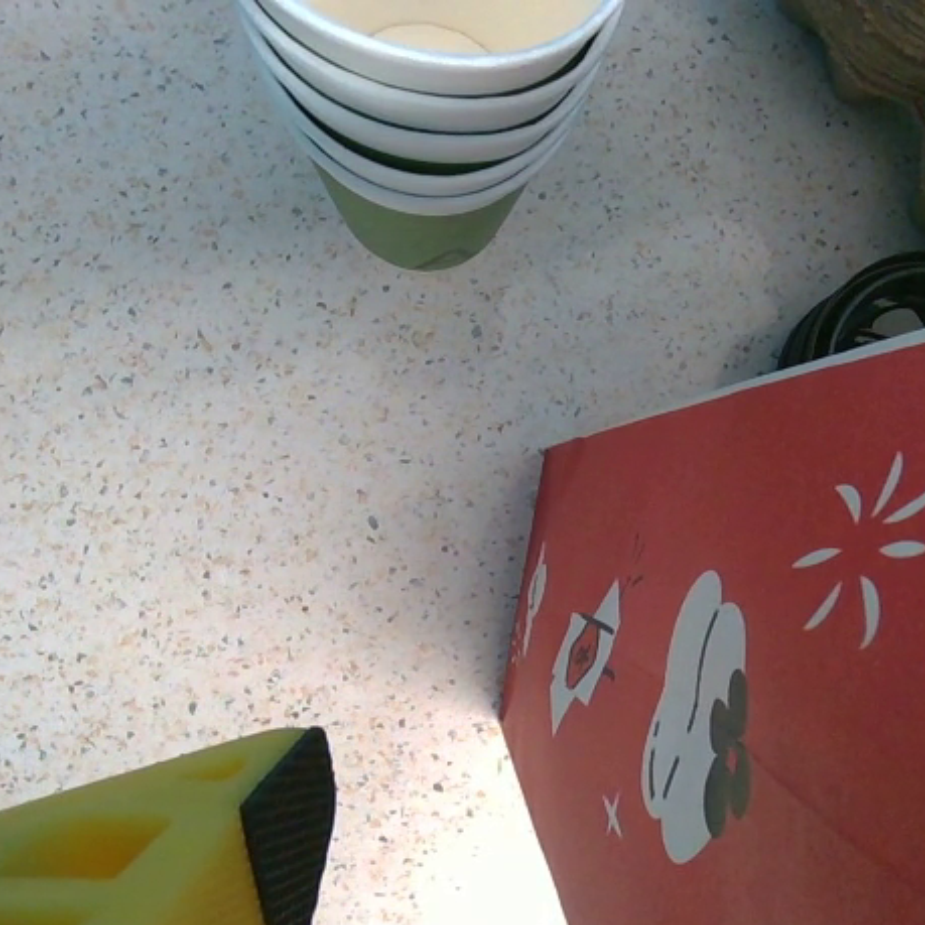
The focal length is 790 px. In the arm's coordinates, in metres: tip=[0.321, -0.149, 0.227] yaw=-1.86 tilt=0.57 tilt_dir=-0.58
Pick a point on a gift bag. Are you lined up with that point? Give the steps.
Gift bag: at (825, 595)
Spot straight below the gripper: (451, 611)
Gap right in the image ~ 0.025 m
Gap up in the image ~ 0.022 m
Image right, in the arm's axes = (cos(yaw), sin(yaw)) = (cos(-1.86), sin(-1.86)) = (-0.285, -0.958)
Image up, in the arm's axes = (-sin(yaw), cos(yaw)) = (0.958, -0.285)
Move = gap right * image right + gap up * image up = 0.025 * (-0.285, -0.958) + 0.022 * (0.958, -0.285) = (0.014, -0.030) m
New position = tip + move = (0.321, -0.149) + (0.014, -0.030) = (0.335, -0.179) m
Distance to move = sqrt(0.014**2 + (-0.030)**2) = 0.033 m
Lined up (within 0.02 m)? 0.033 >= 0.02, so no
